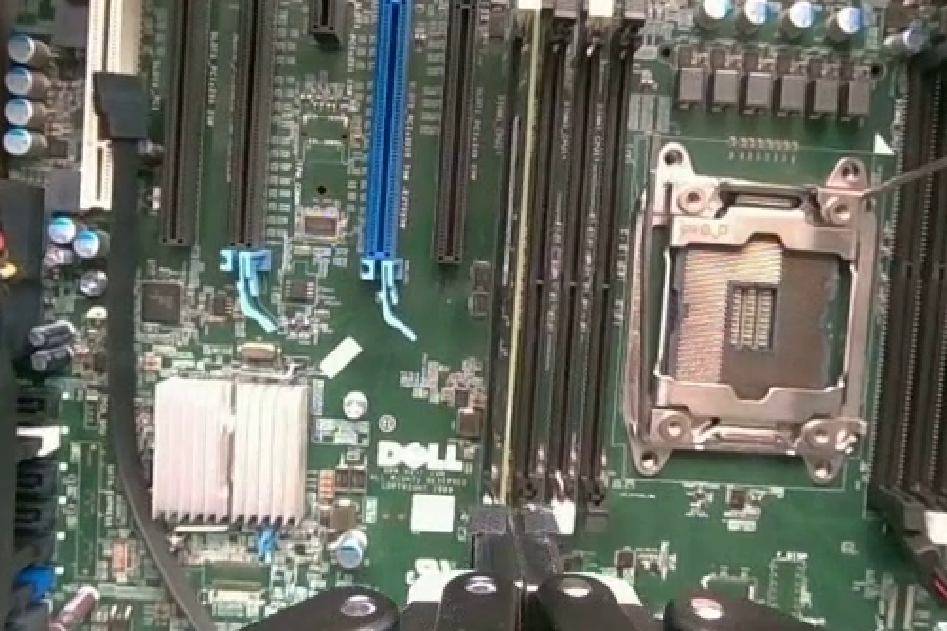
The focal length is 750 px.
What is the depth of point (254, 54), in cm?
22.1
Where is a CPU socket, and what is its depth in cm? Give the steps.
Position in the image: (754, 324)
Edge pixels: (742, 452), (758, 181)
Span in pixels = sqrt((758 - 742)^2 + (452 - 181)^2) = 271 px
Actual span ≈ 8.4 cm
Distance from the camera = focal length * actual span / span in pixels = 750 * 8.4 / 271 = 23.2 cm
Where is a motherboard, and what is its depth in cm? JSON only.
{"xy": [531, 116], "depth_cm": 20.3}
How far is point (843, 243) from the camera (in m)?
0.229
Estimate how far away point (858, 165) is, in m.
0.232
